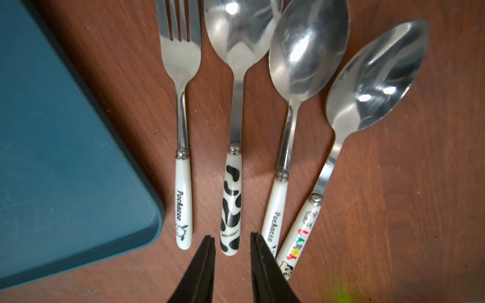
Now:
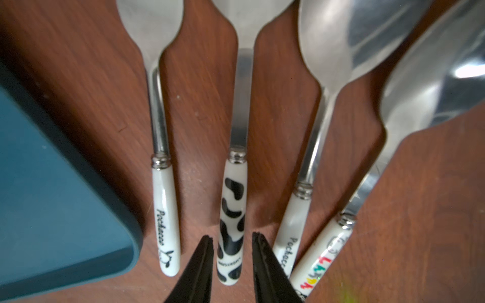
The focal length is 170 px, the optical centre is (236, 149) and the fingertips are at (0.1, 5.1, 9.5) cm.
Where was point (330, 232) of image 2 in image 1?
[305, 209]
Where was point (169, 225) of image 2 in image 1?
[185, 203]
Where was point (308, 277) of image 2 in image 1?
[292, 249]
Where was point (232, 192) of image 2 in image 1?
[231, 175]
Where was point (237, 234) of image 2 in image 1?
[236, 209]
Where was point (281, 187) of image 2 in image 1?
[267, 174]
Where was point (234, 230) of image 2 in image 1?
[233, 206]
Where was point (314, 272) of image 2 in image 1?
[296, 244]
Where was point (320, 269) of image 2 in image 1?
[300, 241]
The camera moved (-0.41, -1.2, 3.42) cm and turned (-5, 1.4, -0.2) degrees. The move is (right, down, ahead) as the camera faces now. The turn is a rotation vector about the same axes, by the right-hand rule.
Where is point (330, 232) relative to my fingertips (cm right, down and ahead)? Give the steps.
Match in image 1: (305, 209)
Lens distortion: small
Without the rotation = (305, 209) rotated by (5, -1.4, 0.2) degrees = (298, 193)
Parallax in y = 193 - 232 = -39 px
Pixels from centre = 193 - 149 = 44 px
Depth = (focal length * move down - pixels from centre * move ahead) / parallax = (170 * (-1.2) - 44 * 3.42) / (-39) = (-204 - 150.48) / (-39) = -354.48 / (-39) = 9.1 cm
Right of the camera: about 5.1 cm
Down from the camera: about 4.1 cm
Offset = (right, down, depth) - fingertips = (5.1, 4.1, 9.1) - (0.1, 5.1, 9.5) = (5.0, -1.0, -0.4) cm
Between the fingers? no
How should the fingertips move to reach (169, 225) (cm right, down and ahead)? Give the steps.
Match in image 1: (185, 203)
Lens distortion: small
Without the rotation = (185, 203) rotated by (5, -1.4, 0.2) degrees = (182, 187)
Parallax in y = 187 - 225 = -38 px
Pixels from centre = 187 - 149 = 38 px
Depth = (focal length * move down - pixels from centre * move ahead) / parallax = (170 * (-1.2) - 38 * 3.42) / (-38) = (-204 - 129.96) / (-38) = -333.96 / (-38) = 8.8 cm
Right of the camera: about -3.4 cm
Down from the camera: about 3.7 cm
Offset = (right, down, depth) - fingertips = (-3.4, 3.7, 8.8) - (0.1, 5.1, 9.5) = (-3.5, -1.4, -0.7) cm
Between the fingers? maybe
